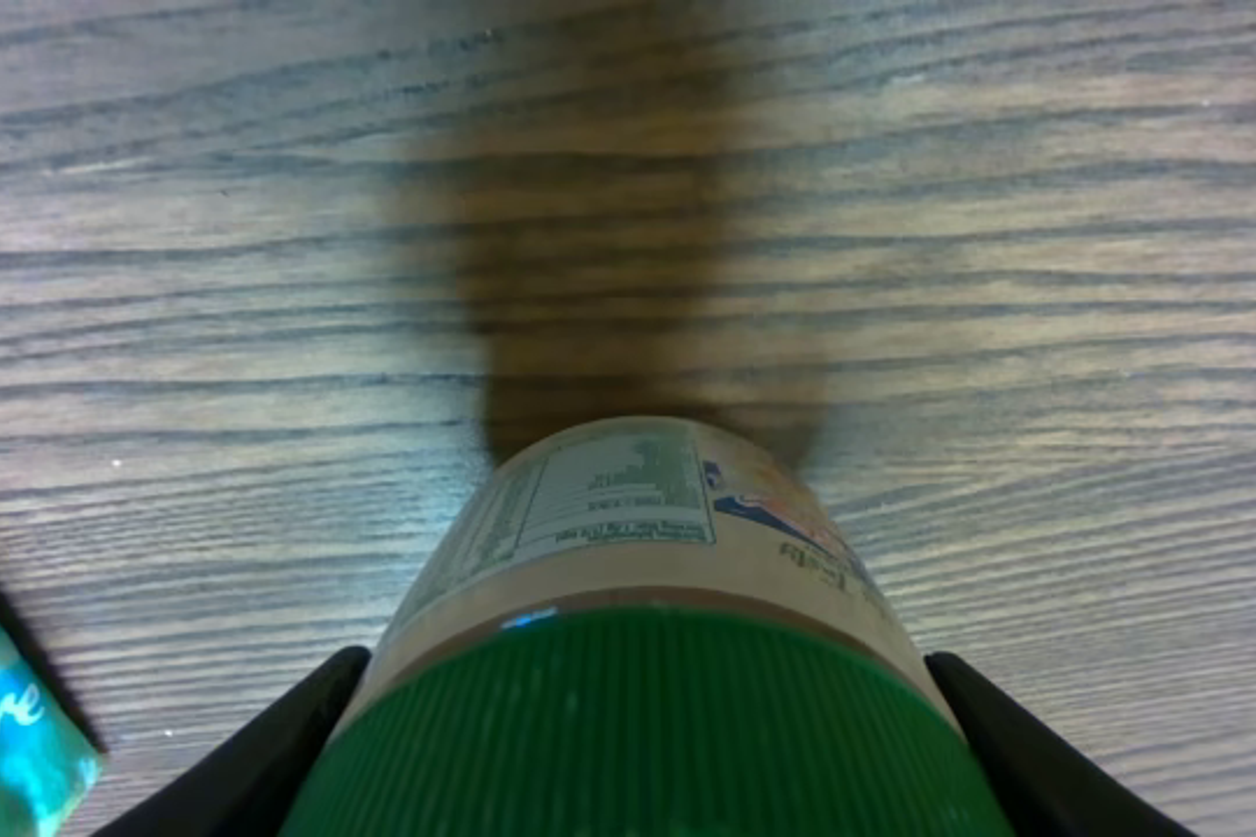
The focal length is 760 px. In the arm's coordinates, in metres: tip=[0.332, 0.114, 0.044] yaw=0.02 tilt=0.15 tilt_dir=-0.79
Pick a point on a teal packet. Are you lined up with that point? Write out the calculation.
Teal packet: pixel (15, 754)
Spot straight below the gripper: (644, 466)
Gap right in the image ≈ -0.122 m
Gap up in the image ≈ -0.051 m
Image right, in the arm's axes = (cos(yaw), sin(yaw)) = (cos(0.02), sin(0.02)) = (1.000, 0.020)
Image up, in the arm's axes = (-sin(yaw), cos(yaw)) = (-0.020, 1.000)
Move = gap right × image right + gap up × image up = -0.122 × (1.000, 0.020) + (-0.051) × (-0.020, 1.000) = (-0.121, -0.053) m
Target = tip + move = (0.332, 0.114) + (-0.121, -0.053) = (0.211, 0.061) m
Distance to move = √((-0.121)² + (-0.053)²) = 0.132 m
Lined up (within 0.02 m)? 0.132 ≥ 0.02, so no
